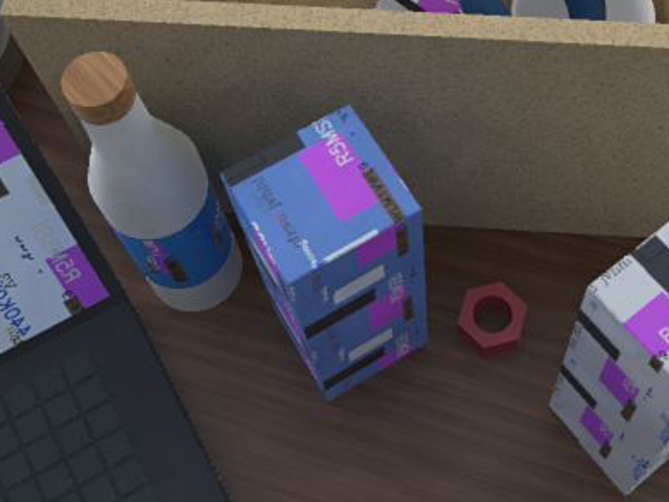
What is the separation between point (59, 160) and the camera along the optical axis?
0.755m

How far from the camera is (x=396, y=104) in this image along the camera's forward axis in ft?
1.874

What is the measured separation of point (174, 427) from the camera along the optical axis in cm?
66.2

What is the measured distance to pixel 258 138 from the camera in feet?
2.050

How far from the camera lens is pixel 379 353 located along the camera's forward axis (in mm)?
645

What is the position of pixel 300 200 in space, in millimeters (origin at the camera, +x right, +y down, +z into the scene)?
(-16, -24, 507)

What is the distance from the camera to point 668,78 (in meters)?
0.518

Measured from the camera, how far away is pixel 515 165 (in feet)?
2.037

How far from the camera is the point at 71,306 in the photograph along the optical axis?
683 millimetres

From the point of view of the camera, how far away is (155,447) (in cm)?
65.8
